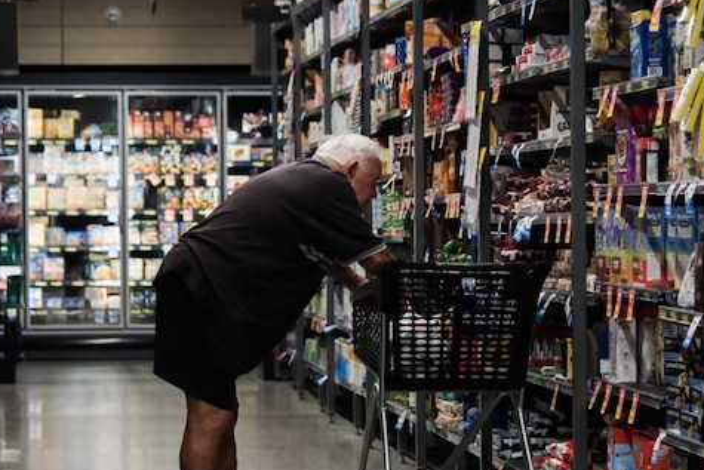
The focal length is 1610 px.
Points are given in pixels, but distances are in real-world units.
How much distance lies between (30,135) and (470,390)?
11.3m

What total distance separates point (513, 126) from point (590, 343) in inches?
53.9

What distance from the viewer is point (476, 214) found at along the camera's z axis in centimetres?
693

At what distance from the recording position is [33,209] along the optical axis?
1645 cm

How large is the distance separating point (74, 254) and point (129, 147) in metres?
1.26

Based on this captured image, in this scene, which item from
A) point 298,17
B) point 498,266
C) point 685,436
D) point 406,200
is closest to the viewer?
point 685,436

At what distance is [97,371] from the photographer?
1468 centimetres

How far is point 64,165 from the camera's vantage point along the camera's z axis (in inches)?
652

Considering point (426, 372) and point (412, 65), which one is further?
point (412, 65)

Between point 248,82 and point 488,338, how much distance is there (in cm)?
1085

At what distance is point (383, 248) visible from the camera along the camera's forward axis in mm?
5974

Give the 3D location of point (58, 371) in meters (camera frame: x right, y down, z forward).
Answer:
(-2.67, 1.24, 14.70)

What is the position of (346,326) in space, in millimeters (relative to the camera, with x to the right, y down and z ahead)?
(-39, 608, 10617)

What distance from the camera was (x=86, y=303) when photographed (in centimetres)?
1662

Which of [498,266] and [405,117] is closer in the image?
[498,266]

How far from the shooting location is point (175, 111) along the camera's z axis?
1668cm

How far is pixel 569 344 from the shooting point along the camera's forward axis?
6.25 metres

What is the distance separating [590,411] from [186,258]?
1742 mm

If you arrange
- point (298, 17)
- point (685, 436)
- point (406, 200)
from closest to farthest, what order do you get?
point (685, 436) < point (406, 200) < point (298, 17)

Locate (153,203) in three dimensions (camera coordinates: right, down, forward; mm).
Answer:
(-2070, -323, 16843)

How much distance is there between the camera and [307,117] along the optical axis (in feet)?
40.2

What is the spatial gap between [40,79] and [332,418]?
6.91m

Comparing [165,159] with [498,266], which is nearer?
[498,266]
